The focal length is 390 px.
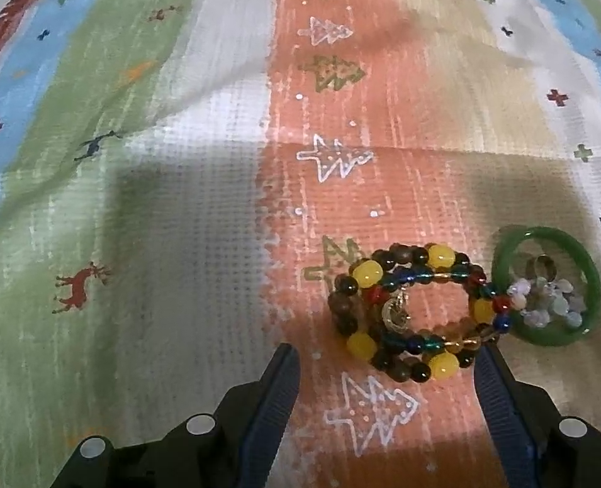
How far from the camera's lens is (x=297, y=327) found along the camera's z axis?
175mm

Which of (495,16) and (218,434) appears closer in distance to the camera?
(218,434)

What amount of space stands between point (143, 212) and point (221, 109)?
0.246 ft

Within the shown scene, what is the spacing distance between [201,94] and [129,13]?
6.18 inches

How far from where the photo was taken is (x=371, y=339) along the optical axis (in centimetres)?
17.2

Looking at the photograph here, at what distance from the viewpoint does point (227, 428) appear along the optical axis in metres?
0.081

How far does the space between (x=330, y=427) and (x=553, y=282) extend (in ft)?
0.497

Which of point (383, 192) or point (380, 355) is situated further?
point (383, 192)

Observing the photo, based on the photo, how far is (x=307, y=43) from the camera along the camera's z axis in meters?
0.263

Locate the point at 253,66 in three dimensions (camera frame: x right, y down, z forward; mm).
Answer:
(-36, -119, 243)

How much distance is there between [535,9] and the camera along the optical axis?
0.328m

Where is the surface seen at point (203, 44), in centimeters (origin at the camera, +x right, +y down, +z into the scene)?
(-7.9, -14.7, 25.6)

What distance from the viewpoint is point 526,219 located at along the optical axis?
0.679 ft

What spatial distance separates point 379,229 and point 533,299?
9.5cm

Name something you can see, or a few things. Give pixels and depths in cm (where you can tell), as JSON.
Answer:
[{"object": "green bangle", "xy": [546, 286]}, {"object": "striped cloth", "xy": [159, 219], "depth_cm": 19.5}]

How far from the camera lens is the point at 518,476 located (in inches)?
2.50

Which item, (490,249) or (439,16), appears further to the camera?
(439,16)

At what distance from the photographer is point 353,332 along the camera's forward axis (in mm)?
176
